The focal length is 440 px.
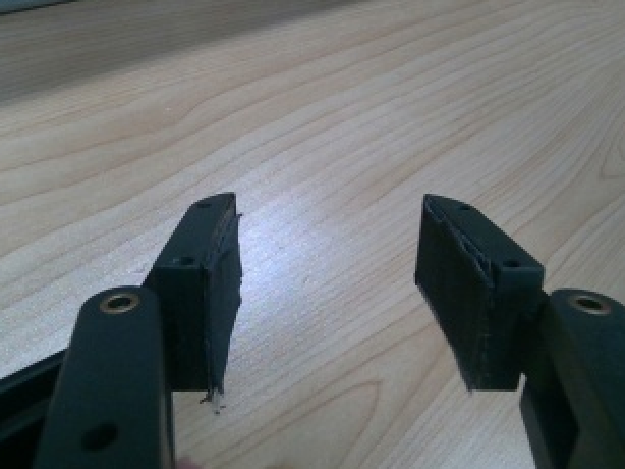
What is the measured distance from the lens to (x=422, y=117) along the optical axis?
0.218 meters

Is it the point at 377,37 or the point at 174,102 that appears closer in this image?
the point at 174,102

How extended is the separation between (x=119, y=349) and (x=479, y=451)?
12.8 cm

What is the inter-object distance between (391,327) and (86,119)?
0.135 meters

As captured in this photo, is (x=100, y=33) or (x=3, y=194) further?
(x=100, y=33)

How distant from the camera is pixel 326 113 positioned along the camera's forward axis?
0.200 meters

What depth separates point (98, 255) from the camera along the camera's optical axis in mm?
138

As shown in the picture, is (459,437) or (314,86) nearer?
(459,437)

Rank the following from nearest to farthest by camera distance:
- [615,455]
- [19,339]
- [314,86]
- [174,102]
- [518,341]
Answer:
1. [615,455]
2. [518,341]
3. [19,339]
4. [174,102]
5. [314,86]

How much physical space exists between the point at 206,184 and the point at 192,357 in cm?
9.4

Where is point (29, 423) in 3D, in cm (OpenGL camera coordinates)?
(-4.1, -2.7, -6.2)

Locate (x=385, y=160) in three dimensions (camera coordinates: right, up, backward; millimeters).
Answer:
(32, 33, -197)

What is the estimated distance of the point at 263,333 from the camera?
0.142 m

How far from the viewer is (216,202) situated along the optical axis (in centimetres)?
10.3

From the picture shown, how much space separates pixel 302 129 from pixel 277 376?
0.104 metres

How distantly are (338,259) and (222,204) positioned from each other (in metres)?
0.072

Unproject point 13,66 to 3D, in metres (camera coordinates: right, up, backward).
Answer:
(-0.113, 0.063, -0.163)

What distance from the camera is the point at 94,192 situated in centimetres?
14.8

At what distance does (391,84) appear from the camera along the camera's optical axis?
22.4 centimetres

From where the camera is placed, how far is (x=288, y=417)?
13.2cm

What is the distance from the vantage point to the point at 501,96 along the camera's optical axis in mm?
247

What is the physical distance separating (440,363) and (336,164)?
0.289 feet

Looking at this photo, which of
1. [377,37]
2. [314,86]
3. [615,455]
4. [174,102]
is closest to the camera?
[615,455]
